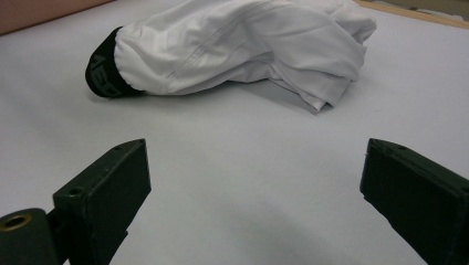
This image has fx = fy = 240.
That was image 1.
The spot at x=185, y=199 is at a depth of 14.6 centimeters.
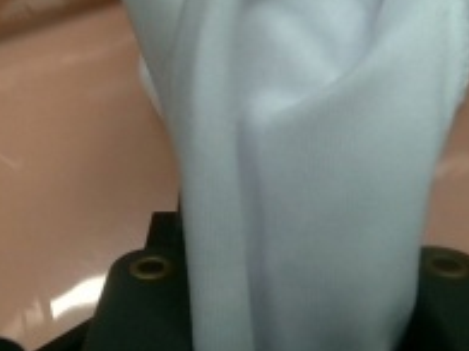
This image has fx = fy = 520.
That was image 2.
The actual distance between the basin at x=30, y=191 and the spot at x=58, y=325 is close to 4.2 centimeters.
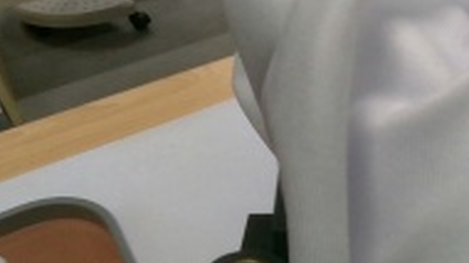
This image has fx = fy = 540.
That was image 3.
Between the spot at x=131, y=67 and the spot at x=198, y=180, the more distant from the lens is the spot at x=131, y=67.
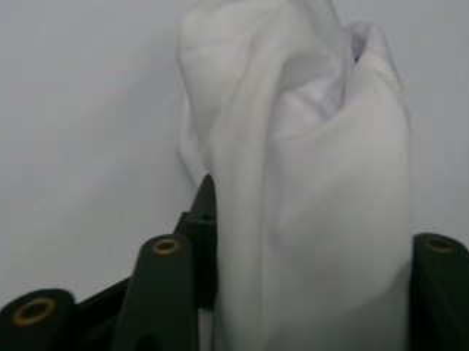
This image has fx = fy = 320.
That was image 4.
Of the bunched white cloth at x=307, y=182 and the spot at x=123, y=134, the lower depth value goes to the bunched white cloth at x=307, y=182.
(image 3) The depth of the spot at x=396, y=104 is 6.7 centimeters.
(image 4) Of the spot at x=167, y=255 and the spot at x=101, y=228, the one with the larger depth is the spot at x=101, y=228.
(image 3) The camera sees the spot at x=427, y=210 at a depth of 6.5 centimeters.
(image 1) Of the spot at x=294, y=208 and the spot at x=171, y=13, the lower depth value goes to the spot at x=294, y=208.
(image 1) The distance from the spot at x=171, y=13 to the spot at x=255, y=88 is 9.4 centimeters.
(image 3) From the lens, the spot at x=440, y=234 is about 6.4 centimeters away.
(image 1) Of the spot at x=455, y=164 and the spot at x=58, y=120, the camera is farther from the spot at x=58, y=120.
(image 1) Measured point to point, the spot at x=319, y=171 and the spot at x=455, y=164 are 9.2 centimeters apart.
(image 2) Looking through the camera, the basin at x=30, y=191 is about 16.1 centimeters away.
